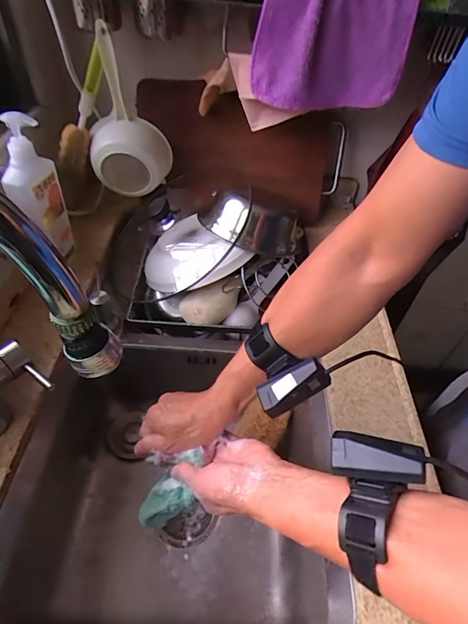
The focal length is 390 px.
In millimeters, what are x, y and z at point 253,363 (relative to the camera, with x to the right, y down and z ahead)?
(20, 54, 407)

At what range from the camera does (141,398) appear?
69.1 cm

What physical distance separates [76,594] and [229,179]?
27.63 inches

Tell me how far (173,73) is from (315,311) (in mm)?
578

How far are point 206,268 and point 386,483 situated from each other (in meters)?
0.525

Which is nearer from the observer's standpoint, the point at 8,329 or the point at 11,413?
the point at 11,413

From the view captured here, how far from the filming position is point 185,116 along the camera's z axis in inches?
26.70

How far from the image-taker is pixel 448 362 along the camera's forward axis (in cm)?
124.0

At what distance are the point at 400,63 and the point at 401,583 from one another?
2.089 feet

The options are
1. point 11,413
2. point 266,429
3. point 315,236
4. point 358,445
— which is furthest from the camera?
point 315,236

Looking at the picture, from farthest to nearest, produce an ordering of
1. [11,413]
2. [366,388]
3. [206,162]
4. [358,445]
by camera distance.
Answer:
[206,162]
[366,388]
[11,413]
[358,445]

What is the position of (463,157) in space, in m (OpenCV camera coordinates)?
(0.157, -0.106, 0.266)

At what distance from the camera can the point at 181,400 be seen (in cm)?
46.0

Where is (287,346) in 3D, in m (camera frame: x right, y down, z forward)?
(0.054, 0.035, 0.393)

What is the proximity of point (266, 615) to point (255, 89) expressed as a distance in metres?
0.747

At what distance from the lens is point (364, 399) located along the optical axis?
0.532m

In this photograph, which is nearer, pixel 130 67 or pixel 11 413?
pixel 11 413

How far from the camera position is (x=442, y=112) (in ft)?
0.913

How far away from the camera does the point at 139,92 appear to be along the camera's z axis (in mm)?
697

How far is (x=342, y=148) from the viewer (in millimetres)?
746

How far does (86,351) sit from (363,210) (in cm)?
25.8

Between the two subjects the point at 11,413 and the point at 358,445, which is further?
the point at 11,413

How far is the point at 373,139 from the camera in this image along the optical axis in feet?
2.480
